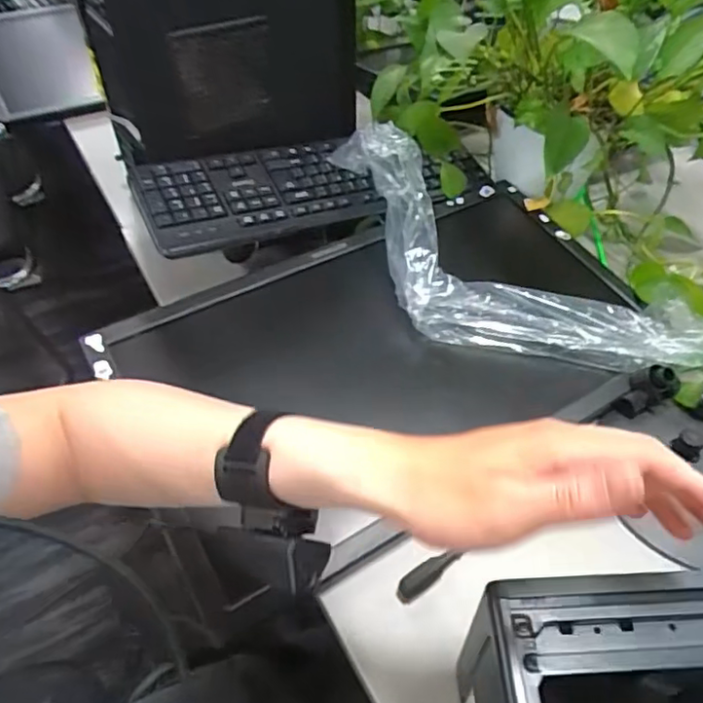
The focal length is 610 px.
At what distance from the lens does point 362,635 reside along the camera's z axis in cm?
46.9

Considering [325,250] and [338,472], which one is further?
[325,250]

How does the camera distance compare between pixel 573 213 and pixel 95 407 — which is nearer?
pixel 95 407

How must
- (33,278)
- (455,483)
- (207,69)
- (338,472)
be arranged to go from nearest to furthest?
(455,483) → (338,472) → (207,69) → (33,278)

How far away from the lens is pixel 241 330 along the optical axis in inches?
25.61

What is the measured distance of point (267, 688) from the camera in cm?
61.3

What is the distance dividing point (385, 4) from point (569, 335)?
2.706ft

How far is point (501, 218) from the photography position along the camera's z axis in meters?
0.782

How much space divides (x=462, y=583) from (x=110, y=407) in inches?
11.58

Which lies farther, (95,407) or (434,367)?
(434,367)

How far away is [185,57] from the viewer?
0.662 metres

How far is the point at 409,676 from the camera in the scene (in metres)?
0.454

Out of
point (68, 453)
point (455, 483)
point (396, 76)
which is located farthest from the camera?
point (396, 76)

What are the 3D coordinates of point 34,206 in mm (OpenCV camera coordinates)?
(-989, -454, 1967)

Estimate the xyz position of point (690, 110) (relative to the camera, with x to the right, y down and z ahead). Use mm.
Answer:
(363, -258, 621)

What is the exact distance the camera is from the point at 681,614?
12.56 inches

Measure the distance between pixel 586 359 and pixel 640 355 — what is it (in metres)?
0.053

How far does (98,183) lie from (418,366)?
0.568 meters

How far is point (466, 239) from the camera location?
2.594 feet

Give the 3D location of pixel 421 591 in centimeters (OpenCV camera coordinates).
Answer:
(5.6, 18.9, 47.6)

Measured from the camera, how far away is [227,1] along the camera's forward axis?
26.20 inches

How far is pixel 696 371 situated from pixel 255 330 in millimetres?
473

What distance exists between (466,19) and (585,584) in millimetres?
572
